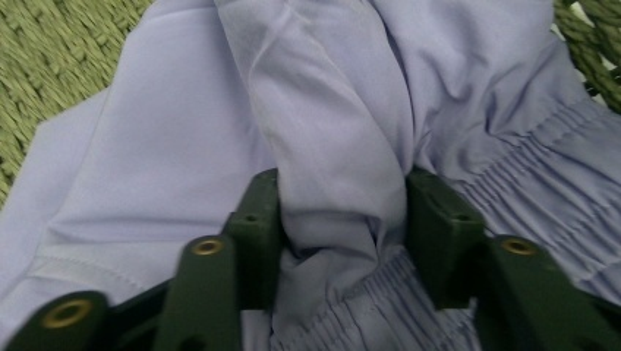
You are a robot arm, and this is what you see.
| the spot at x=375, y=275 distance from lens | 0.095 m |
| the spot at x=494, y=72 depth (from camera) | 0.094 m |
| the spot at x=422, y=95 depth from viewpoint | 0.098 m |
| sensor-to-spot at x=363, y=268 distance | 0.093 m |
